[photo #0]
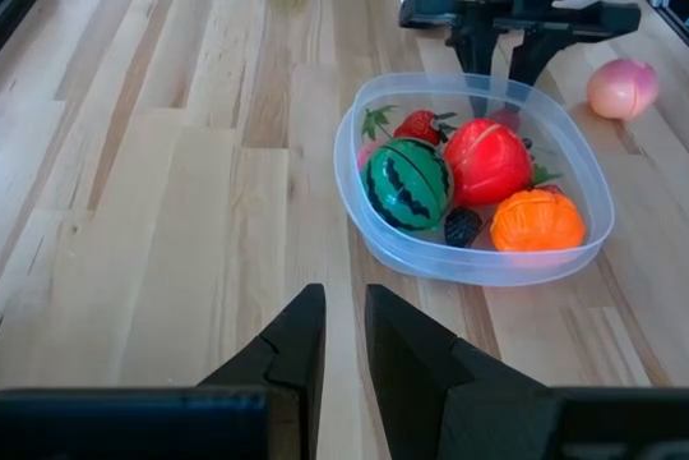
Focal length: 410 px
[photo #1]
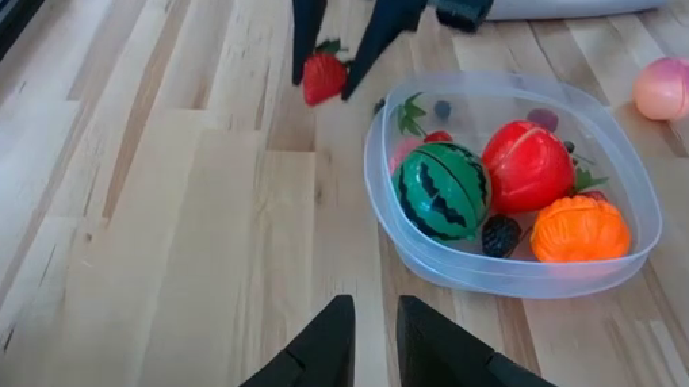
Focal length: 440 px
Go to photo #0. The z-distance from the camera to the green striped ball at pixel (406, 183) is 9.3 inches.
